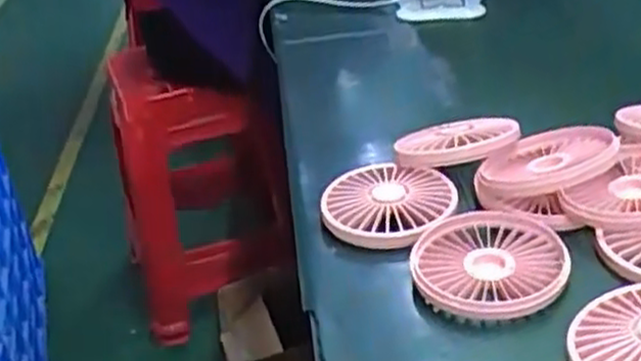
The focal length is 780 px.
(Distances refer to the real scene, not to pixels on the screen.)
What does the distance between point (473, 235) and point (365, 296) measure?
8.7 centimetres

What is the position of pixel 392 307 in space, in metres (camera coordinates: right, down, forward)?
(0.040, 0.072, 0.437)

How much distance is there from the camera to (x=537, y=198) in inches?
18.94

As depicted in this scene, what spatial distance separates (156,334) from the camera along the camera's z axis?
1436mm

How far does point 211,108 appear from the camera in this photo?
1.292 metres

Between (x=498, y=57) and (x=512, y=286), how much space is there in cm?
55.7

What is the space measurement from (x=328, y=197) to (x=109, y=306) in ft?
3.793

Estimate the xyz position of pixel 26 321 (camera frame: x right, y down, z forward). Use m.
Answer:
(-0.469, 0.227, 1.289)

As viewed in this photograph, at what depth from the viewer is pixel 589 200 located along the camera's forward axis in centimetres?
46.9

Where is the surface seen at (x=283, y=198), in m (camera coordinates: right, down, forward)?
(-0.064, 0.033, 1.384)

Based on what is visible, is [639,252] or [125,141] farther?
[125,141]

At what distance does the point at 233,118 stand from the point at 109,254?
0.424m

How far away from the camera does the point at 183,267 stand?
1.435 meters

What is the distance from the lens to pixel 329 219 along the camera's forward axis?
487 millimetres

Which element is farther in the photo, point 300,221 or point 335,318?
point 300,221

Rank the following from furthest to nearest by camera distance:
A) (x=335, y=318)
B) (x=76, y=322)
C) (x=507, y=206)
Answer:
(x=76, y=322), (x=507, y=206), (x=335, y=318)

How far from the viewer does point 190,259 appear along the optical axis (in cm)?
141.8

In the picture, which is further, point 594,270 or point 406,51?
point 406,51

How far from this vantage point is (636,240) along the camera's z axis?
0.440 metres

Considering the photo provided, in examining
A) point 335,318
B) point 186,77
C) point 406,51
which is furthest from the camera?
point 186,77

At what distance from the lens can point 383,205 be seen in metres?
0.500

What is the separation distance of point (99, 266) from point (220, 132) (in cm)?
41.5

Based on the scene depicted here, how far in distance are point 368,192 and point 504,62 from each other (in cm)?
50.3
